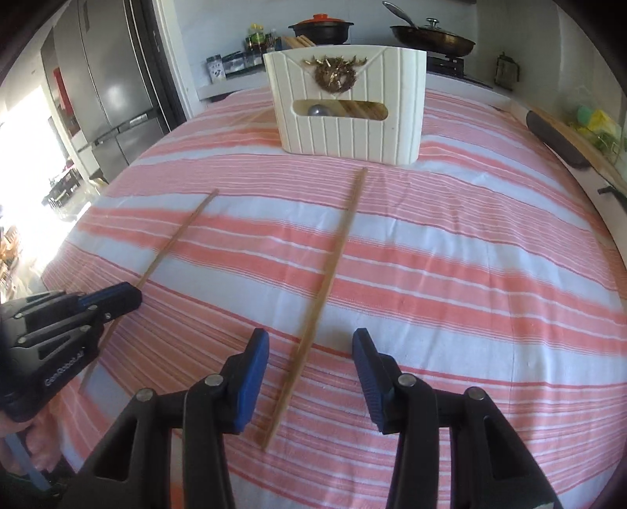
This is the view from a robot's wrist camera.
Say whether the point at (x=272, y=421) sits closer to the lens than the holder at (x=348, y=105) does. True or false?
true
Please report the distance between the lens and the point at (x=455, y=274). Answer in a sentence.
It's roughly 138 mm from the lens.
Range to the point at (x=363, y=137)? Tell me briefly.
205 mm from the camera.
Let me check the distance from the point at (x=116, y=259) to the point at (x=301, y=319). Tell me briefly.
Roughly 204 mm.
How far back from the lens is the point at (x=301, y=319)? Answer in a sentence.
It's 133 mm away.
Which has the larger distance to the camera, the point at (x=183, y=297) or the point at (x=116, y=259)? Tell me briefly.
The point at (x=116, y=259).
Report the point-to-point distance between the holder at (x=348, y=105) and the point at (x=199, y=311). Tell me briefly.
Just about 213 mm.
